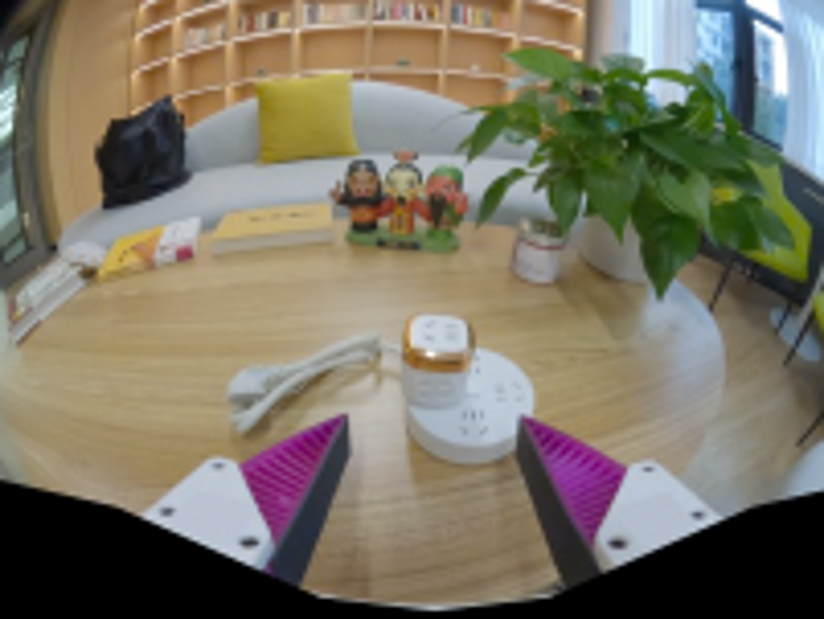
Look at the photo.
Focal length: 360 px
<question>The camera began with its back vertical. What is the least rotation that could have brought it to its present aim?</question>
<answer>36°.</answer>
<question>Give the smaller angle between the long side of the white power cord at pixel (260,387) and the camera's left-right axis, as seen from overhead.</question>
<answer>45°.</answer>
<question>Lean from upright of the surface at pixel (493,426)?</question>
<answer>87°.</answer>
